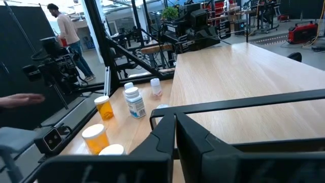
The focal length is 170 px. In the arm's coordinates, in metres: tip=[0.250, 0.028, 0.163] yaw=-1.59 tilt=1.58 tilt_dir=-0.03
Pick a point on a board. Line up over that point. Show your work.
Board: at (244, 76)
Where the gripper would land: (186, 155)
Gap right in the picture ~ 0.106 m
Gap up in the picture ~ 0.140 m
Picture right, in the arm's axes = (cos(yaw), sin(yaw)) = (cos(-1.59), sin(-1.59)) = (-0.019, -1.000)
Picture up, in the arm's axes = (-sin(yaw), cos(yaw)) = (1.000, -0.019)
Move = gap right * picture right + gap up * picture up = 0.106 * (-0.019, -1.000) + 0.140 * (1.000, -0.019) = (0.138, -0.109) m
Target = tip + move = (0.250, 0.028) + (0.138, -0.109) = (0.388, -0.081) m
Distance to move = sqrt(0.138**2 + (-0.109)**2) = 0.176 m
Lined up to begin with (within 0.02 m)? 0.176 >= 0.02, so no
